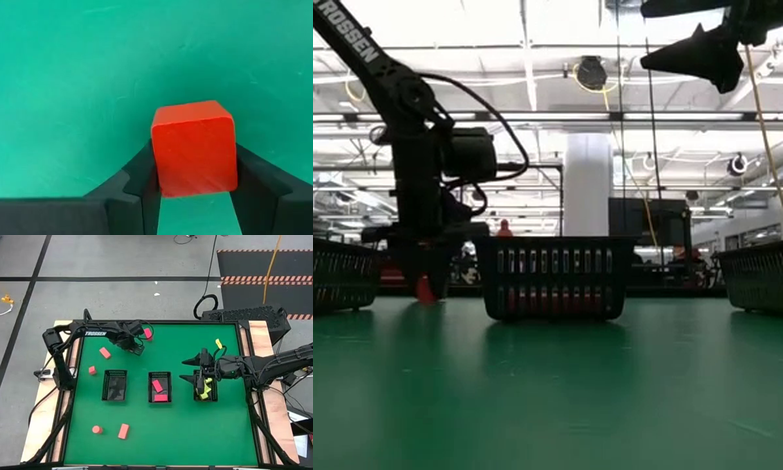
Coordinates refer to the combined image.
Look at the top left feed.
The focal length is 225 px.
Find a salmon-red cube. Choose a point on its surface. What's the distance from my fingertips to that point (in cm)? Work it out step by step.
Where the fingertips would meet: pixel (193, 153), depth ~ 11.0 cm
Salmon-red cube: pixel (193, 143), depth ~ 8.0 cm
Ahead = object depth - fingertip depth = 8.0 - 11.0 = -3.0 cm
Right of the fingertips ~ -0.3 cm
Down from the fingertips ~ -0.9 cm
Distance = sqrt(ahead**2 + right**2 + down**2) = sqrt((-3.0)**2 + (-0.3)**2 + (-0.9)**2) = 3.1 cm
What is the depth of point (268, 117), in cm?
11.9
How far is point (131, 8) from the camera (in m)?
0.12
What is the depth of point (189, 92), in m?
0.12
